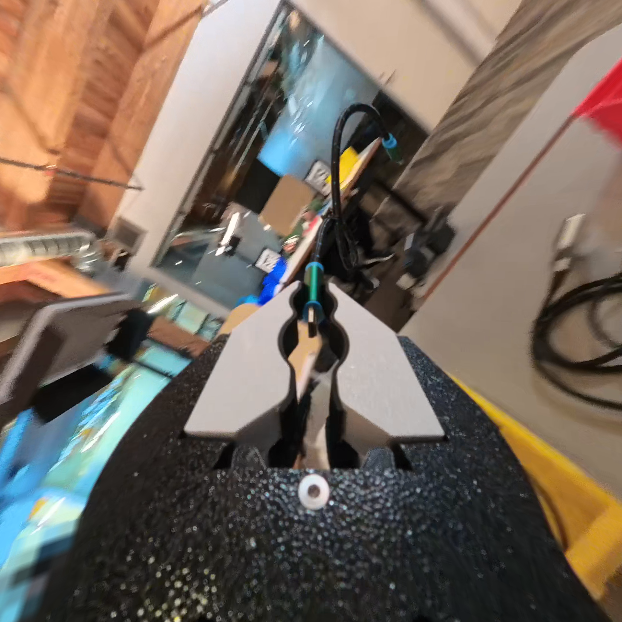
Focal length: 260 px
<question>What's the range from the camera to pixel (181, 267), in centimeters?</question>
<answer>Somewhere near 405.9 cm.</answer>
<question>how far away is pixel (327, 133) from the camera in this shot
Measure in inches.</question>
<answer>Its depth is about 140.8 in.</answer>
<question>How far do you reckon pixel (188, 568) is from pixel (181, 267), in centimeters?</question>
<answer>About 454.3 cm apart.</answer>
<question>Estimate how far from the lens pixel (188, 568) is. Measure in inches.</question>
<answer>I'd say 1.6 in.</answer>
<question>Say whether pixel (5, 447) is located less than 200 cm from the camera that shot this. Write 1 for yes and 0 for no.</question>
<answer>0</answer>
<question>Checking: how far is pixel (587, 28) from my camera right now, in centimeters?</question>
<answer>Approximately 184.7 cm.</answer>
